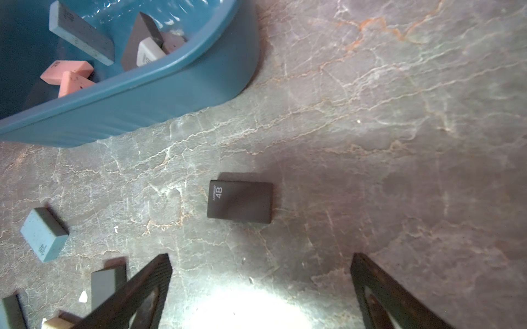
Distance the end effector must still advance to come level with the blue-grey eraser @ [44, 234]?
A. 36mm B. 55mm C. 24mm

B

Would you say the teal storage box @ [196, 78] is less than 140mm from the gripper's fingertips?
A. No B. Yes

B

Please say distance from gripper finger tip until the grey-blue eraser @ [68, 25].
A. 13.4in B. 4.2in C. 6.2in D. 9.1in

D

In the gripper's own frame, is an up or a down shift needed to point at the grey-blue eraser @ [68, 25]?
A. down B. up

B

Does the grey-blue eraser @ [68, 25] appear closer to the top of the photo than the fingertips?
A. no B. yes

B

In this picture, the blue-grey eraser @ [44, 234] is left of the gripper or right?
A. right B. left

B

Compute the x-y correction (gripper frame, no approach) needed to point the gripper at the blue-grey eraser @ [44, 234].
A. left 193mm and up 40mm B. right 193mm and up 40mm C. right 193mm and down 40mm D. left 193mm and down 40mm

D

